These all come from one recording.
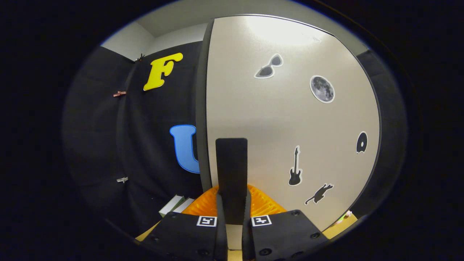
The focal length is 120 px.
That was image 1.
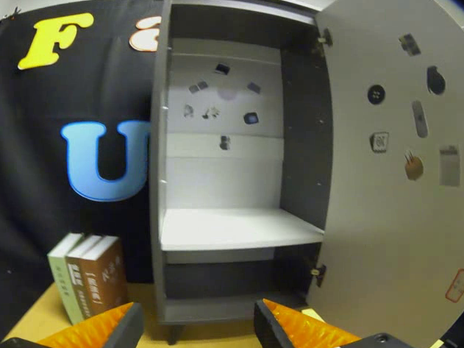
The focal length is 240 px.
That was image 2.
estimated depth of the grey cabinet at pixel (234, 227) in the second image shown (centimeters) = 52
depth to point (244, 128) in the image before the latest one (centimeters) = 13
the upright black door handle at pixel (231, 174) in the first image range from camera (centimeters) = 10
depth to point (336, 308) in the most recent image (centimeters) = 37
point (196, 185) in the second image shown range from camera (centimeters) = 69
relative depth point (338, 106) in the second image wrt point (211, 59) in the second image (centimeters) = -23
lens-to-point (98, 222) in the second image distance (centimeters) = 70
